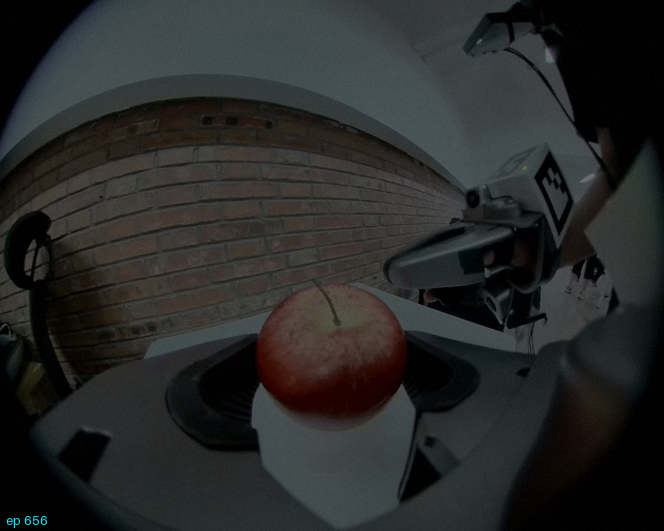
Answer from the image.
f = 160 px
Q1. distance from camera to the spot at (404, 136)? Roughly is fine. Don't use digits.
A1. fifty-eight centimetres

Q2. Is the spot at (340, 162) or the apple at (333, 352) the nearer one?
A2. the apple at (333, 352)

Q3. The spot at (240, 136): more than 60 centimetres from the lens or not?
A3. no

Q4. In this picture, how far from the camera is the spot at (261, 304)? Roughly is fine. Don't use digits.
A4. forty-eight centimetres

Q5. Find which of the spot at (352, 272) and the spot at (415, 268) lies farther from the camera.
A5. the spot at (352, 272)

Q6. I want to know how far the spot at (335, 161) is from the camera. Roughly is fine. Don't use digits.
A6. fifty-six centimetres

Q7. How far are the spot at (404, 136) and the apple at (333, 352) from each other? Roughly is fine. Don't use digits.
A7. eighty-nine centimetres

